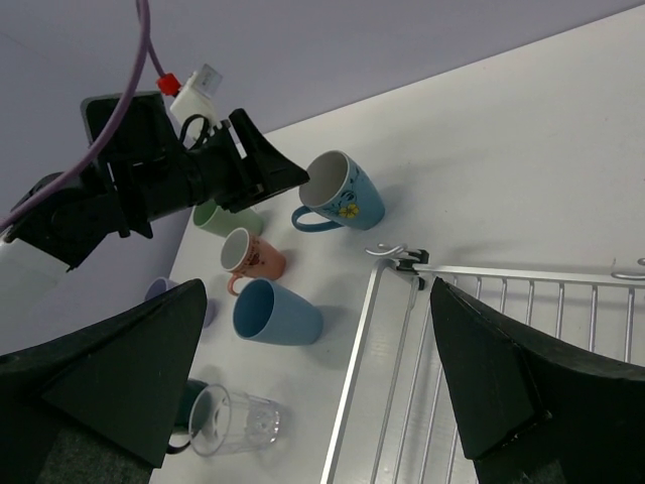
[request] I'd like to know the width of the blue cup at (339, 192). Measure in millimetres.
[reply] It's about 98 millimetres across.
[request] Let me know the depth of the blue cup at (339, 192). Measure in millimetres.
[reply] I'd estimate 470 millimetres.
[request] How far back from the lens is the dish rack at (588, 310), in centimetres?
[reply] About 35.3 centimetres from the camera.
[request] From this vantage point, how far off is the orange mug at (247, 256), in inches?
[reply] Roughly 22.6 inches.
